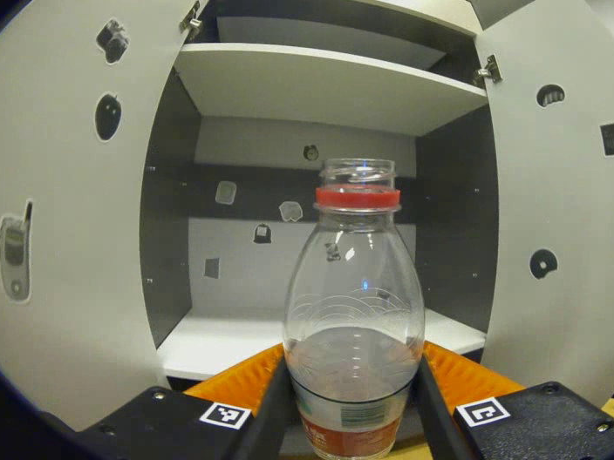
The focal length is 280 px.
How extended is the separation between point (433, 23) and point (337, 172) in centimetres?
47.8

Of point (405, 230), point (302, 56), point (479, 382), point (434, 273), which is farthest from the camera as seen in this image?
point (405, 230)

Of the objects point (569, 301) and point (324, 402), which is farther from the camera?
point (569, 301)

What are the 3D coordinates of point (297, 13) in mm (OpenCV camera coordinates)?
(-37, -409, 336)

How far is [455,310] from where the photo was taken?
441mm

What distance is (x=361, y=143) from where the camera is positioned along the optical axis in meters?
0.56

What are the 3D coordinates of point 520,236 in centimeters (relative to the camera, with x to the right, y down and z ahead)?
(28.1, 1.7, 29.3)

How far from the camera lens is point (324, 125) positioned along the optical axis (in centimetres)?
54.8

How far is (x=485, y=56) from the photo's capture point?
1.008 ft

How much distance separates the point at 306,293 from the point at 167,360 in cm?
31.1

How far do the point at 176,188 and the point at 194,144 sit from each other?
5.06 inches

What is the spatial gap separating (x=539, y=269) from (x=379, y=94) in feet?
1.24

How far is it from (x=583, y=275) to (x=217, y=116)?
2.184ft

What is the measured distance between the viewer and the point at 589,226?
0.605ft

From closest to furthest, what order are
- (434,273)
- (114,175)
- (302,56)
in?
(114,175), (302,56), (434,273)

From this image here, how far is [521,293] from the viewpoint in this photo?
0.28m

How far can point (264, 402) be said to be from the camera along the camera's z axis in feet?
0.29

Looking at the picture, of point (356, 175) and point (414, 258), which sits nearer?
point (356, 175)

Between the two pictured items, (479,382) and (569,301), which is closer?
(479,382)

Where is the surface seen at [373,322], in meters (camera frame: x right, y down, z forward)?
(0.022, 0.037, 0.091)

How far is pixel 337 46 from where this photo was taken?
43.8cm

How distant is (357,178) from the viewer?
8.8 cm

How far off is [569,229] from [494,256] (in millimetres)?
142
